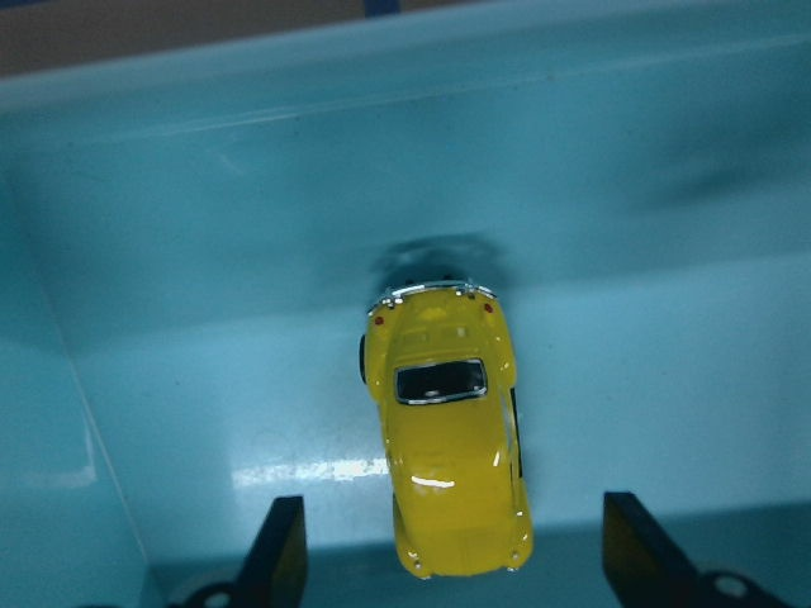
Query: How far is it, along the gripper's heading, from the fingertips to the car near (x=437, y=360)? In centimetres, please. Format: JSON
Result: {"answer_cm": 0.8}
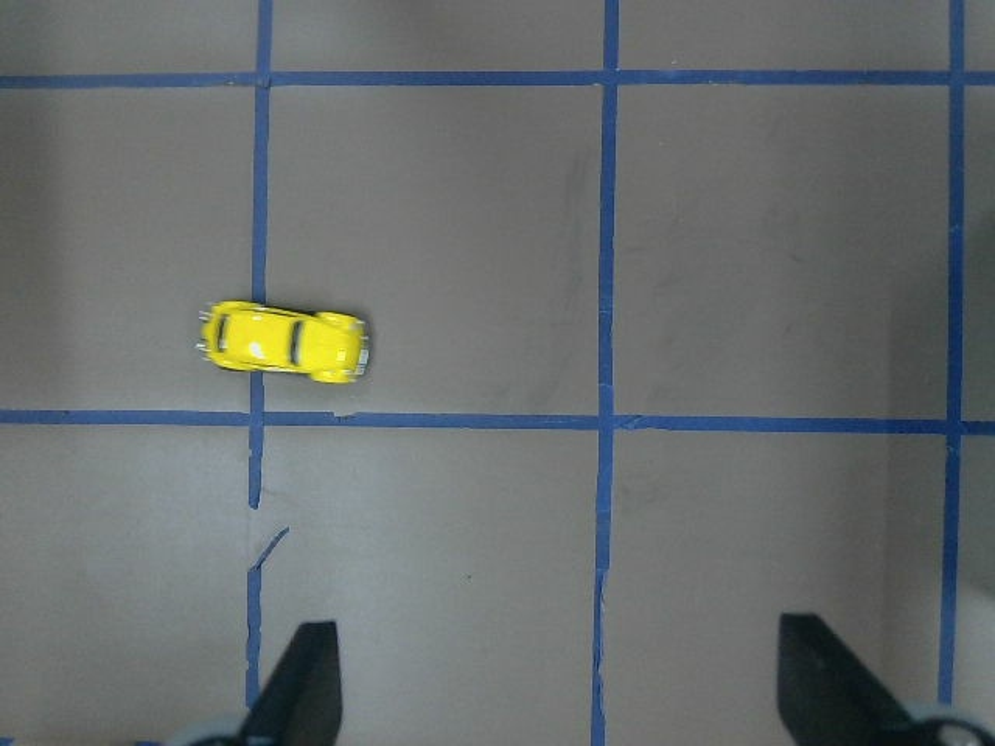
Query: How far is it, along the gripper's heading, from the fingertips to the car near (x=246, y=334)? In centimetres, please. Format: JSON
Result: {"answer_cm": 33.3}
